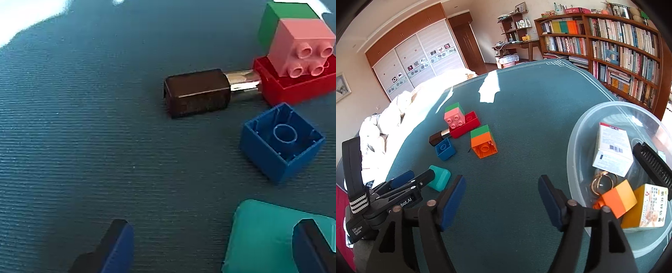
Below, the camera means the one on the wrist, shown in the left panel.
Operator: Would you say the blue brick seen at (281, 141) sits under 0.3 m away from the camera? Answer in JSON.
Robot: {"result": true}
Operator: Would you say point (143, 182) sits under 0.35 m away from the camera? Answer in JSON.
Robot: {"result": true}
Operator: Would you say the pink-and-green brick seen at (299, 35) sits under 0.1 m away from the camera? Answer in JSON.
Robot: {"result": false}
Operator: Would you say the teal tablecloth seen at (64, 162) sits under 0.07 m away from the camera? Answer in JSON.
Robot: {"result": false}
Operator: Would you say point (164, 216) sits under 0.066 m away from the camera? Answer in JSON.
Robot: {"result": false}
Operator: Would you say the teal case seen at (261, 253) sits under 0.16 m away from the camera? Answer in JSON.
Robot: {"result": true}
